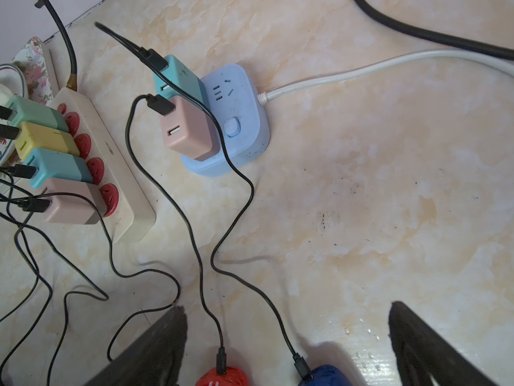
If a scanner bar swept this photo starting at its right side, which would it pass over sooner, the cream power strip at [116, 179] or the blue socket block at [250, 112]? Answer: the blue socket block
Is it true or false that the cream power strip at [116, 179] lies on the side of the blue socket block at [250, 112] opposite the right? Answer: true
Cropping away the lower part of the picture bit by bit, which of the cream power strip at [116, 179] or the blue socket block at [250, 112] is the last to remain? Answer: the blue socket block
